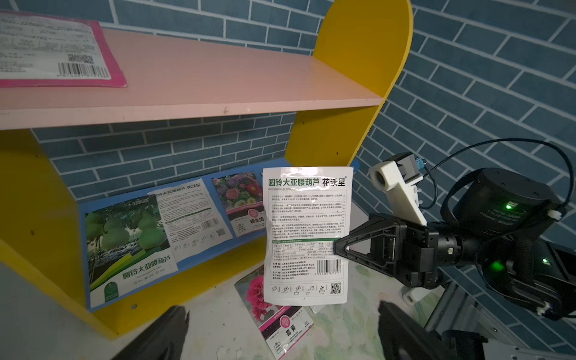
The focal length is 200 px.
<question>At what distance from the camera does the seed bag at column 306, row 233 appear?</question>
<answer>Roughly 24.7 cm</answer>
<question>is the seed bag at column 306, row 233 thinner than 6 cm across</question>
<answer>No</answer>
